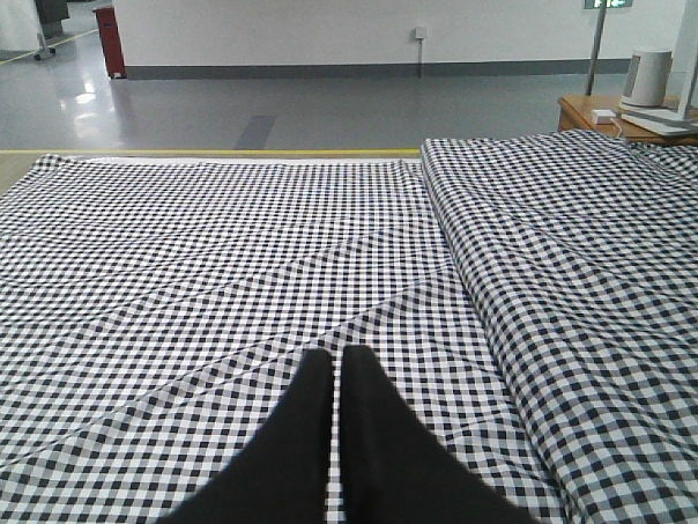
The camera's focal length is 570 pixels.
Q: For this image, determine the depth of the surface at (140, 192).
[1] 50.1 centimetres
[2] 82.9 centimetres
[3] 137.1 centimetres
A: 3
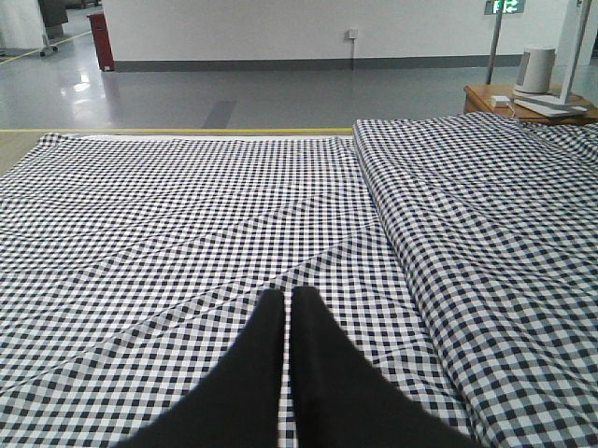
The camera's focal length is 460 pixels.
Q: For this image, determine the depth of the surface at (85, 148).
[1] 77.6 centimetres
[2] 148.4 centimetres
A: 2
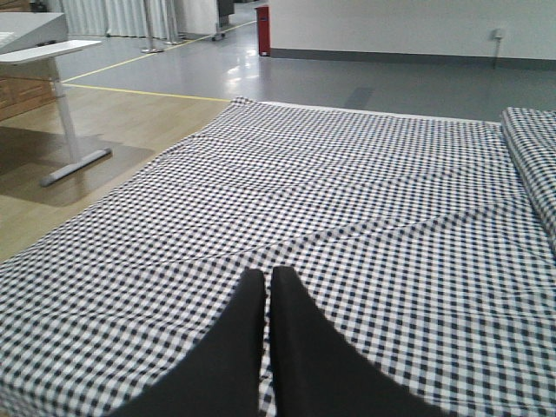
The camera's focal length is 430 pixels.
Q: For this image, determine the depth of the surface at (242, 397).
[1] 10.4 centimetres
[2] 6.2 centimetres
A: 2
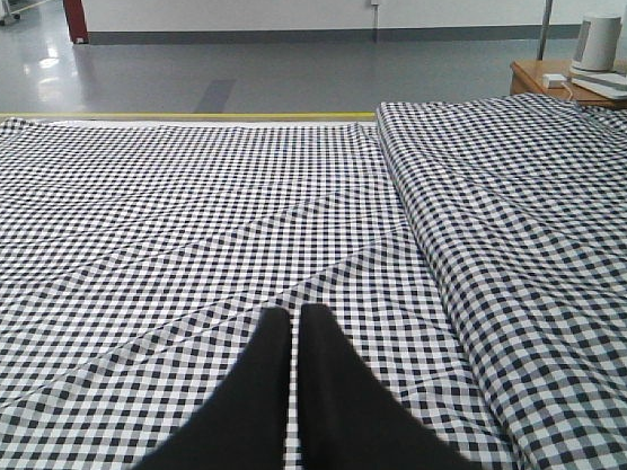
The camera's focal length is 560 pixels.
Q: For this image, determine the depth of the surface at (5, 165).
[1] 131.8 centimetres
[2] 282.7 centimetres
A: 1
